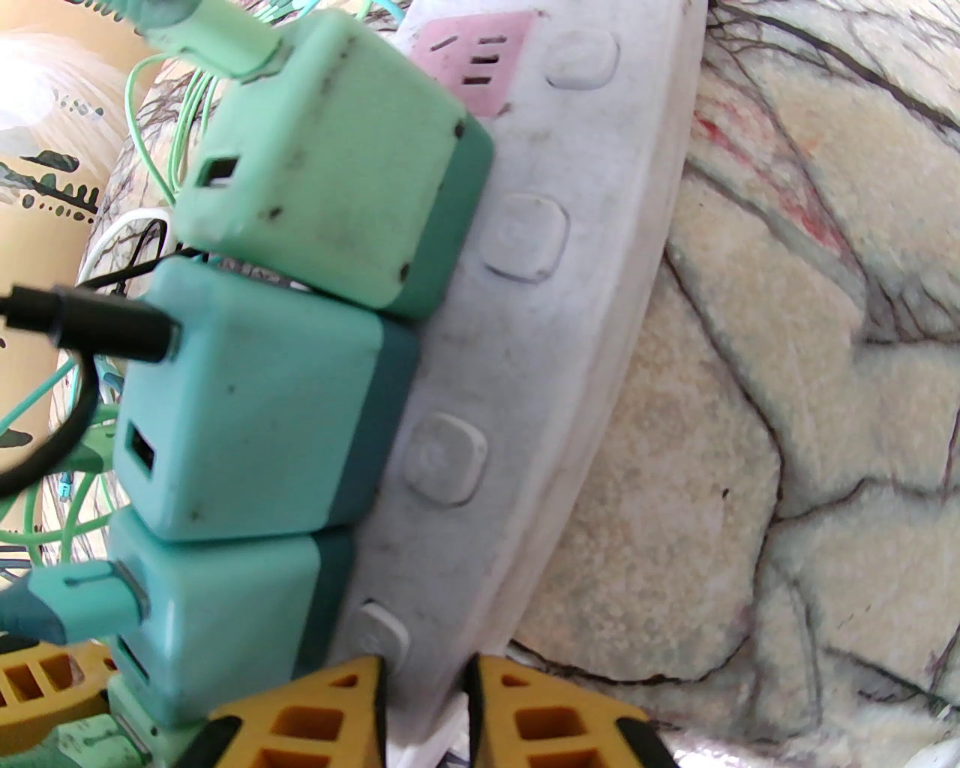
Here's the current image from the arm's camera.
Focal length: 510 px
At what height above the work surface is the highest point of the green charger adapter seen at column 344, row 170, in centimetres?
7.5 centimetres

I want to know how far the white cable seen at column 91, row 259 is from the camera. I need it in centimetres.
31.7 centimetres

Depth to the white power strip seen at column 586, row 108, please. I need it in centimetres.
8.0 centimetres

